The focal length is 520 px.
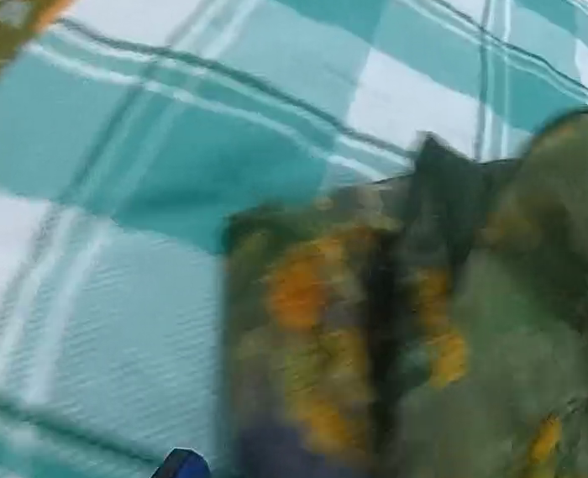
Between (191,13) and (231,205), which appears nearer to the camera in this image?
(231,205)

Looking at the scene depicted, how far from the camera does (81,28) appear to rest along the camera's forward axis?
223 mm

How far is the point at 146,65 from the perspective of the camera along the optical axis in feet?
0.72

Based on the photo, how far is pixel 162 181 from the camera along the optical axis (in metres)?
0.19

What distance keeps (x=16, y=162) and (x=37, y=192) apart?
0.74 inches

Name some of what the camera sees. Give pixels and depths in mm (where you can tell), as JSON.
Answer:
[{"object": "teal-and-white checked cloth", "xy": [269, 75], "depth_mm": 238}, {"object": "green garment", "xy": [554, 428]}]

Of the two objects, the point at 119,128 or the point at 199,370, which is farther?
the point at 119,128

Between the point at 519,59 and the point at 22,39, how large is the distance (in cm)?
31.2

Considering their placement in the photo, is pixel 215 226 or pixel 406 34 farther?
pixel 406 34

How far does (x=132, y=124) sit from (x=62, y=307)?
0.266 ft

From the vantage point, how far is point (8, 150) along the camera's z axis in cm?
18.2

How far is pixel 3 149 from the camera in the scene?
182mm

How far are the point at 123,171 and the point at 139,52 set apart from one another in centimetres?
6.9

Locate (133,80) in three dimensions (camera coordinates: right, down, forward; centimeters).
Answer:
(-7.3, -7.1, 21.5)

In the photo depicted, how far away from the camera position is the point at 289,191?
8.18 inches

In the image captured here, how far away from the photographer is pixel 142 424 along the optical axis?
0.485 feet

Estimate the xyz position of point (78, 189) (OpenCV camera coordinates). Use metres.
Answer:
(-0.082, -0.020, 0.182)

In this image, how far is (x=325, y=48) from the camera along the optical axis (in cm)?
26.0
